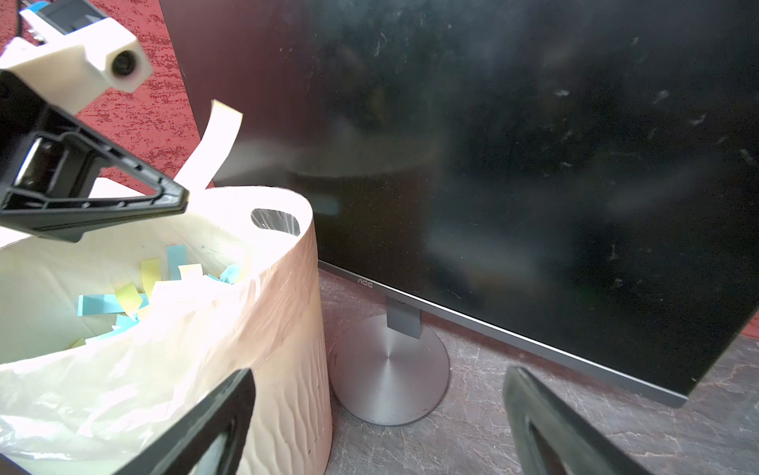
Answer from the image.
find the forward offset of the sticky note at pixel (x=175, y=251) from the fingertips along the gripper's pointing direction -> 9.1 inches
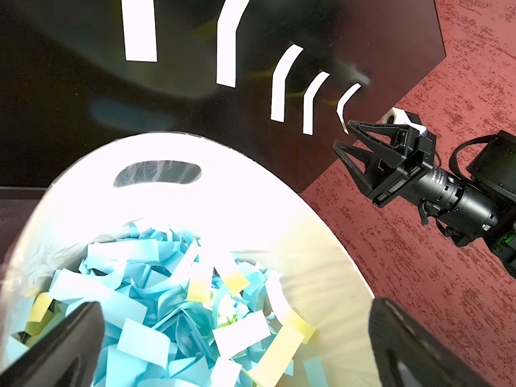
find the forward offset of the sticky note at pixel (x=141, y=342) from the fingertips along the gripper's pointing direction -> 1.9 inches
